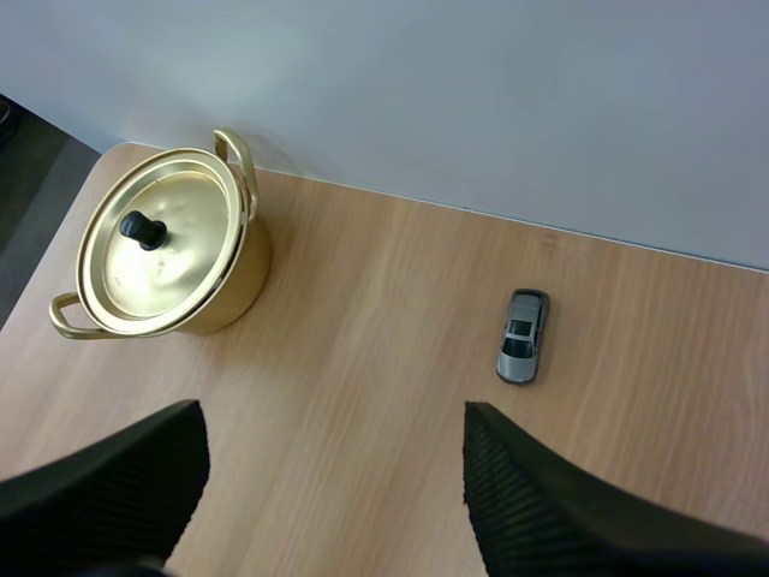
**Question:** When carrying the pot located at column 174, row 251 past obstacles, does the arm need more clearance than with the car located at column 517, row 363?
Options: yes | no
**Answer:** yes

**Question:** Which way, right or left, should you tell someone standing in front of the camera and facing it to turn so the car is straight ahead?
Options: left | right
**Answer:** left

